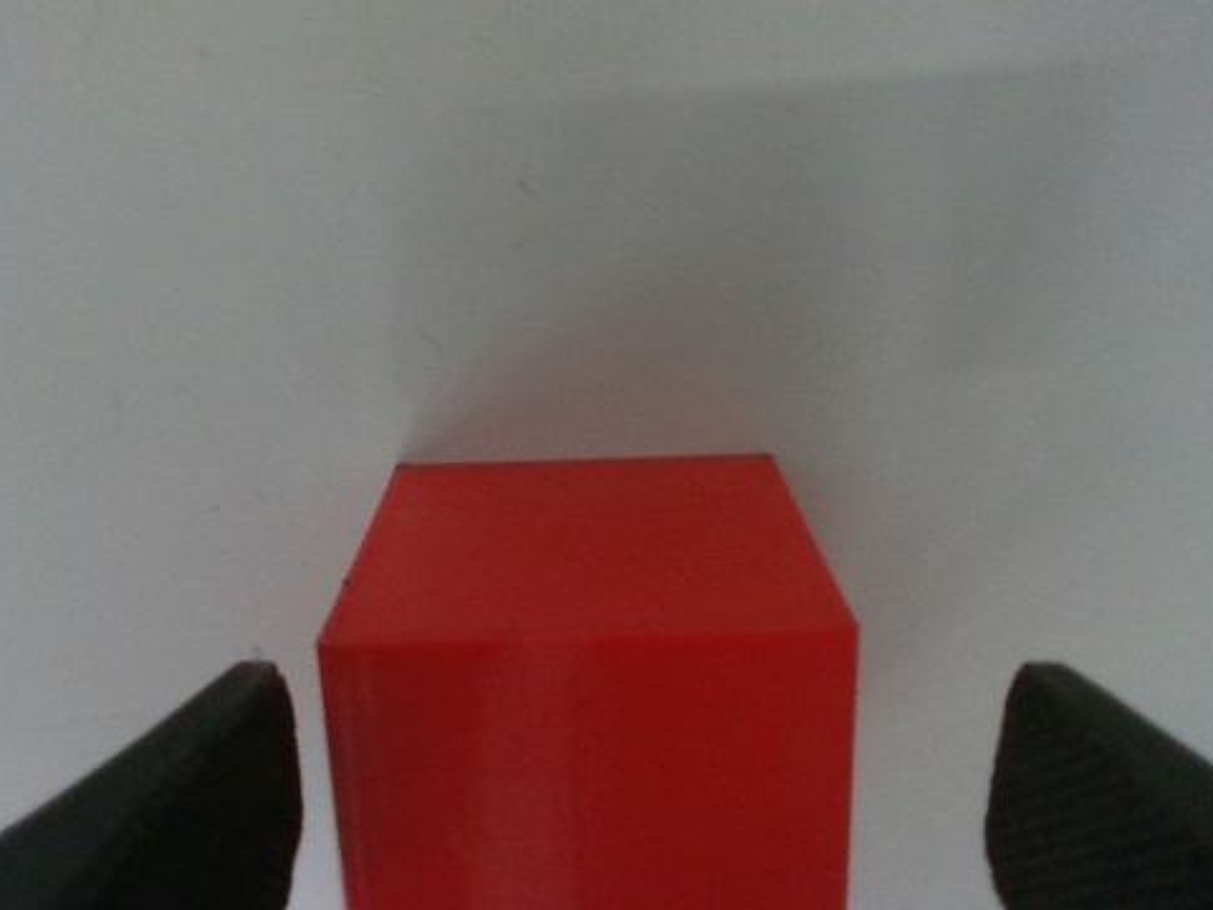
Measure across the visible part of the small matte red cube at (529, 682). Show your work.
Real size ≈ 5.0 cm
Opposite edges: (322, 682), (852, 682)
Size in pixels = 852 − 322 = 530 px
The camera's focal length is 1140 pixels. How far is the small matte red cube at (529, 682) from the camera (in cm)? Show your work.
Depth = focal length × real size ÷ size in pixels = 1140 × 5.0 ÷ 530 = 10.8 cm
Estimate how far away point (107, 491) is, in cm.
15.1
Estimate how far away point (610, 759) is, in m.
0.106
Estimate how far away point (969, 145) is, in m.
0.138
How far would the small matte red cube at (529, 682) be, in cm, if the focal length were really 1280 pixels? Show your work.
Depth = focal length × real size ÷ size in pixels = 1280 × 5.0 ÷ 530 = 12.1 cm
